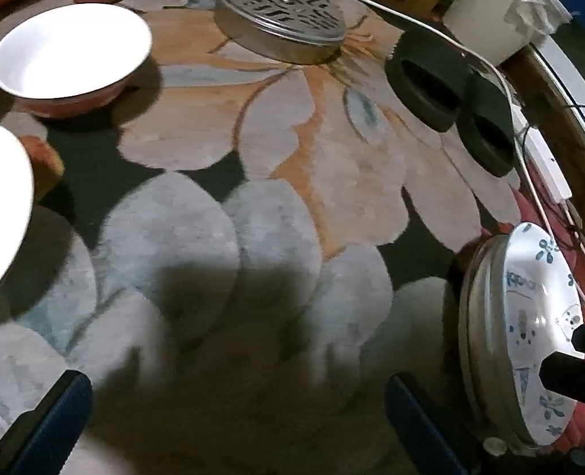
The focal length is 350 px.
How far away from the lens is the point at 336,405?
0.194m

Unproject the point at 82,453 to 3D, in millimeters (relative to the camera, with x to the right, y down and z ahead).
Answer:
(-103, 108, 128)

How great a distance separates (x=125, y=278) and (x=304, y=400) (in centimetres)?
12.3

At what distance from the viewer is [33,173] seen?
0.174 meters

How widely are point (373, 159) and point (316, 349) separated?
17.1 centimetres

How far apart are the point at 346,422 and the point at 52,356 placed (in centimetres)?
17.3

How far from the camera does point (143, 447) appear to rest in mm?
142

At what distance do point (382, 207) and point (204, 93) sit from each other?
0.164m

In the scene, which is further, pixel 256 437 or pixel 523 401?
pixel 523 401

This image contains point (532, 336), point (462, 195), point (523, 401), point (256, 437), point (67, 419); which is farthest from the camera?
point (462, 195)

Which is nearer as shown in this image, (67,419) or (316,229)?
(67,419)

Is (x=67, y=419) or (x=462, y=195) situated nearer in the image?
(x=67, y=419)

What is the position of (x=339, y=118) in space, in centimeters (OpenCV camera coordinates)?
(4.4, -10.6, 29.9)

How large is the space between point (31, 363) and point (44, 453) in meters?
0.105

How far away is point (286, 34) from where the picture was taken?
27.4 centimetres

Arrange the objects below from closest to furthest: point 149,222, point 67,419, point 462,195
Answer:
1. point 67,419
2. point 149,222
3. point 462,195

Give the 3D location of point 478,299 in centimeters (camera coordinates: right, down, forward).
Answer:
(13.5, 4.0, 22.5)

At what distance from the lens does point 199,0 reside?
1.024 feet

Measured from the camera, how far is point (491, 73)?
0.604 metres

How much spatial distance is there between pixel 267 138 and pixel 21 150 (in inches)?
6.70

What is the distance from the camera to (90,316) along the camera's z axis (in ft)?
0.521

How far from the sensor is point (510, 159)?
39.2cm

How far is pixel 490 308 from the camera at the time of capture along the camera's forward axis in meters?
0.210
